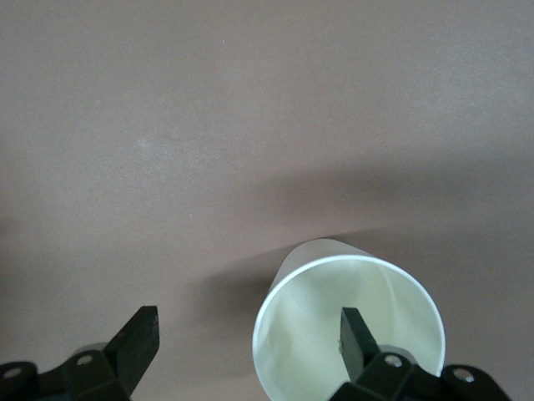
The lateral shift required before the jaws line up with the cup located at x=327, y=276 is 1.9 in to the right.
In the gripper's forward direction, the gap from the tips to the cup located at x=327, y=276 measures 1.8 in.
